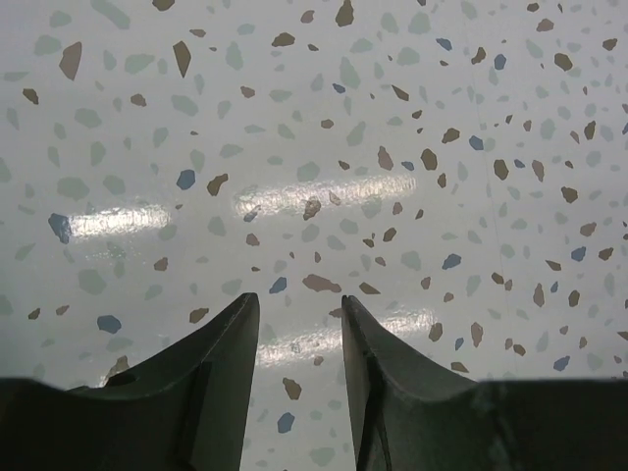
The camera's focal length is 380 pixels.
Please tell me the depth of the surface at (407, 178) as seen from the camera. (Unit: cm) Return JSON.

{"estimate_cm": 31.8}

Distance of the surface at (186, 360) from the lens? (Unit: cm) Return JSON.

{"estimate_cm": 8.4}

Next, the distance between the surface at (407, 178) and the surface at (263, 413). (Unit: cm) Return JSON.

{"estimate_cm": 21.7}

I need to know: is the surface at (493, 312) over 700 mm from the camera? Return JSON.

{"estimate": false}

